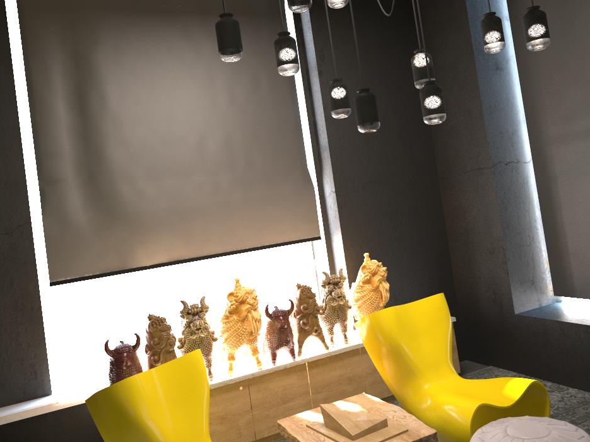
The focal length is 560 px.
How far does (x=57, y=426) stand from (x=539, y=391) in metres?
3.17

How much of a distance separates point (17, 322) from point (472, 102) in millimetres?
3870

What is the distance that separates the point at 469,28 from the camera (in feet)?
14.9

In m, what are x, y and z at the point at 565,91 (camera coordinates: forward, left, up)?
(4.31, -2.12, 1.02)

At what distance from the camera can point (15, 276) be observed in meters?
3.89

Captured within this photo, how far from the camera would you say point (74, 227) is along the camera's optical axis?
4.05m

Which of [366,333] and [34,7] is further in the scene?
[34,7]

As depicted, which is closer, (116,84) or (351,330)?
(116,84)

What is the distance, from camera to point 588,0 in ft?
13.2

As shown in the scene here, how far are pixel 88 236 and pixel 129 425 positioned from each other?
1.71m

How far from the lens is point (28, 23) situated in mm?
3965

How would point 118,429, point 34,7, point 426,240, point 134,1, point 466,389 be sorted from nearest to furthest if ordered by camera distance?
point 118,429 → point 466,389 → point 34,7 → point 134,1 → point 426,240

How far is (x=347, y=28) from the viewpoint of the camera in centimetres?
483

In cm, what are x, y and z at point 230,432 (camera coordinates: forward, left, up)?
(387, 44, -142)

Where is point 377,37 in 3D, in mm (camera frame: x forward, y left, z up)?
(4960, -745, 1666)

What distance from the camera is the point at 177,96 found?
440 cm

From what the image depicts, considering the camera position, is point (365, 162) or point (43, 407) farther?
point (365, 162)

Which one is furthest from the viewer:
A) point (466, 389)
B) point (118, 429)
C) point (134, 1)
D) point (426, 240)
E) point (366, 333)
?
point (426, 240)

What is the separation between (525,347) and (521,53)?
7.97ft

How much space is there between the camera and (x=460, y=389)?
347 centimetres

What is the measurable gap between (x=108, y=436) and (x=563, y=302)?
3.73m

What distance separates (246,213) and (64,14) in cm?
205

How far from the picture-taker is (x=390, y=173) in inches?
195
